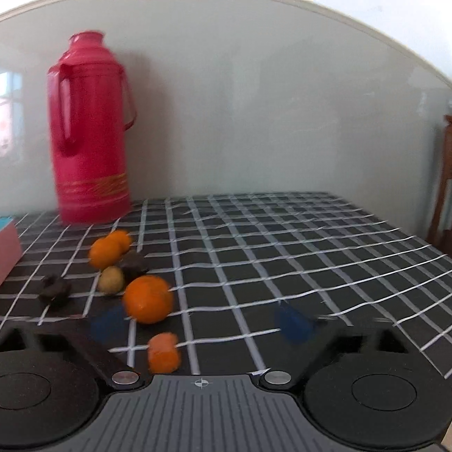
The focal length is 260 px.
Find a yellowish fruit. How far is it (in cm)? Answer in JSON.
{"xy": [111, 279], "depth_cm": 23.6}
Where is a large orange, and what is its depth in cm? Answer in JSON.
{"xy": [148, 298], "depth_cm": 19.6}
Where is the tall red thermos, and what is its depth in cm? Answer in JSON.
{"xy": [90, 128], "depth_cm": 36.3}
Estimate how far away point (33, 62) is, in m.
0.394
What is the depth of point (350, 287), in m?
0.245
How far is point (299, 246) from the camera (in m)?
0.340
